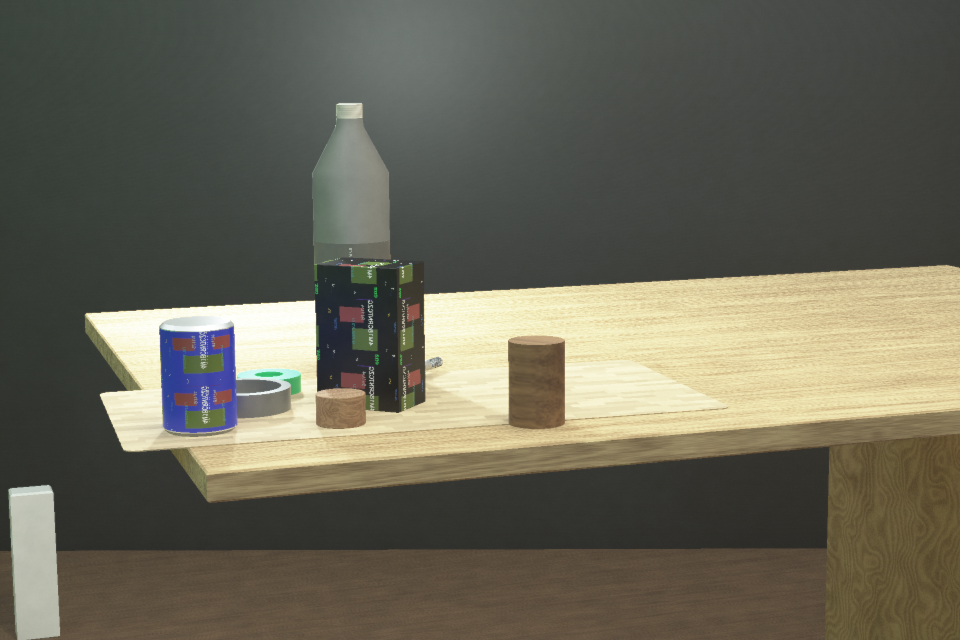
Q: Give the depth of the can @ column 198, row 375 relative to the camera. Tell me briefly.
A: Maybe 1.74 m.
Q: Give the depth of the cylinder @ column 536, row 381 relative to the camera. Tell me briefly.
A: Maybe 1.77 m.
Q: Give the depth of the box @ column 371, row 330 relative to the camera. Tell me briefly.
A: Maybe 1.86 m.
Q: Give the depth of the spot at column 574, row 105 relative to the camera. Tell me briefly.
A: Maybe 4.15 m.
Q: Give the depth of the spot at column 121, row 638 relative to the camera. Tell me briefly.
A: Maybe 3.70 m.
